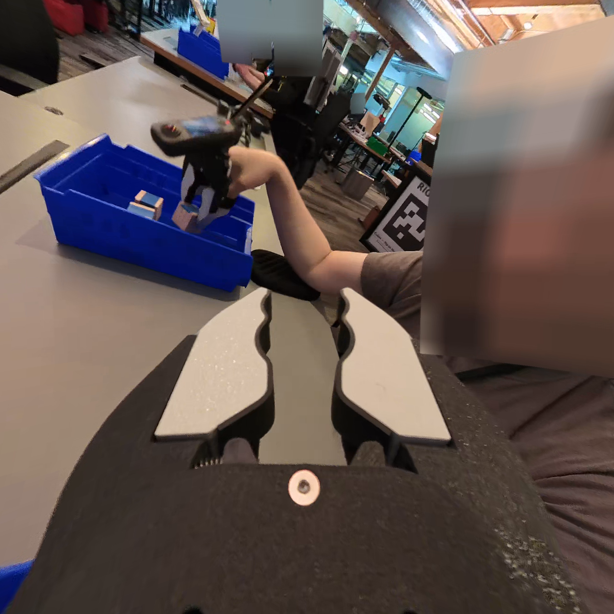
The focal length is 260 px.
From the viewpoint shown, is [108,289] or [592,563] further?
[108,289]

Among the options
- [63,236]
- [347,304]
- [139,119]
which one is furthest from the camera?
[139,119]

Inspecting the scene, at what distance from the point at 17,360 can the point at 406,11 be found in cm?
715.9

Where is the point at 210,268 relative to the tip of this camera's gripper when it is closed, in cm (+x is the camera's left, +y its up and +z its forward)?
(16.5, 5.8, 29.9)

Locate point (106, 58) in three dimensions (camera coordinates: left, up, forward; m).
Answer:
(2.402, 2.977, 3.088)

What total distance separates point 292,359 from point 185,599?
1.398 ft

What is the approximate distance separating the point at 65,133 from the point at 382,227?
897 mm

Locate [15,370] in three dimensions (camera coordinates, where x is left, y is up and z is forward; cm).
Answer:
(30.1, -6.5, 26.6)

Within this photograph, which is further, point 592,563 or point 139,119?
point 139,119

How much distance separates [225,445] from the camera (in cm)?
6.4

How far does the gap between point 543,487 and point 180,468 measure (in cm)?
37.4

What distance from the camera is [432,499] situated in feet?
0.158

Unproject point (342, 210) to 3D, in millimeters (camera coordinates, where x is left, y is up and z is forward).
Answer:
(-517, 1390, 3700)

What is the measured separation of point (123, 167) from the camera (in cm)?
48.9

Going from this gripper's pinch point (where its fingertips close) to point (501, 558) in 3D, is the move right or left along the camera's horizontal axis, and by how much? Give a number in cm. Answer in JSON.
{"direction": "right", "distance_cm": 3.2}

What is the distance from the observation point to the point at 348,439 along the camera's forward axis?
0.076 meters

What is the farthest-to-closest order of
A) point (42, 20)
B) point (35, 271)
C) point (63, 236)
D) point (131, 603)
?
point (42, 20) > point (63, 236) > point (35, 271) > point (131, 603)

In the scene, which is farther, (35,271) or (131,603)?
(35,271)

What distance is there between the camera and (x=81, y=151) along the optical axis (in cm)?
39.4

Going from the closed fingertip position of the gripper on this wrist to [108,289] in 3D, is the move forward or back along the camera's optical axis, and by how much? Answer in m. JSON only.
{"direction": "forward", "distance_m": 0.231}

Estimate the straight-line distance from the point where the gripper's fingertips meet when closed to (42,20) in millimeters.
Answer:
1746

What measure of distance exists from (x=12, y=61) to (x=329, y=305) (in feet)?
6.070

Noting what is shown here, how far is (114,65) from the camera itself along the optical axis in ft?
3.657

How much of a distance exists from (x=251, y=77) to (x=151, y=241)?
6.749 ft

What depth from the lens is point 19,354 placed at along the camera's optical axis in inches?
10.86

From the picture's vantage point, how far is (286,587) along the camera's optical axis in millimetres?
38

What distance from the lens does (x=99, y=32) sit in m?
3.589
